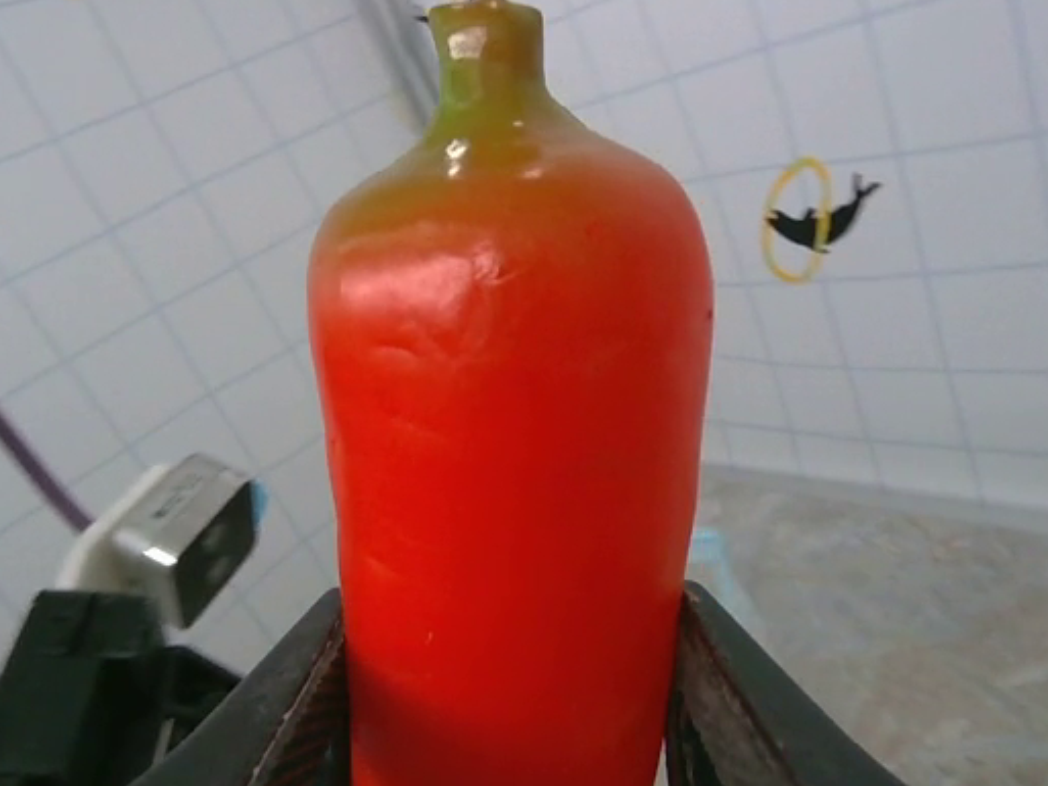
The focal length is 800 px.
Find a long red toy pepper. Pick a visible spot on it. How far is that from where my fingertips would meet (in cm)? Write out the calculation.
Where the fingertips would meet: at (513, 628), depth ~ 9.5 cm
Long red toy pepper: at (513, 295), depth ~ 6.6 cm
Forward = object depth - fingertip depth = 6.6 - 9.5 = -2.9 cm
Right of the fingertips ~ -0.1 cm
Down from the fingertips ~ -3.8 cm
Distance = sqrt(forward**2 + right**2 + down**2) = sqrt((-2.9)**2 + (-0.1)**2 + (-3.8)**2) = 4.8 cm
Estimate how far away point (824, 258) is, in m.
0.613
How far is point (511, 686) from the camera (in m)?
0.075
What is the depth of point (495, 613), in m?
0.073
